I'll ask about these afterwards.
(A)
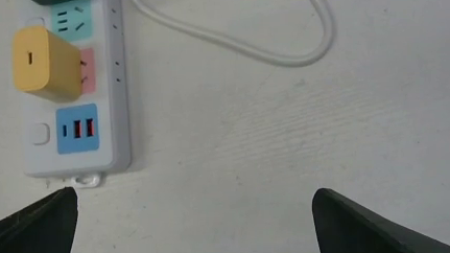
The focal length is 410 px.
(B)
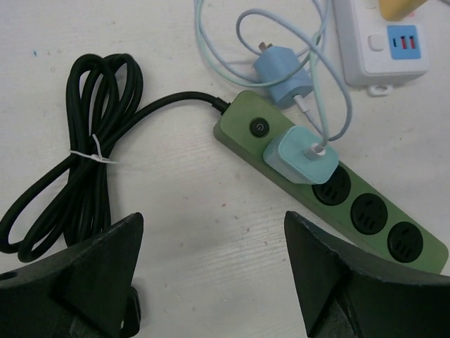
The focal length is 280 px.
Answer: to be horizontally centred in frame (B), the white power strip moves left.
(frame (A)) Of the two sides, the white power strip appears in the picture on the left.
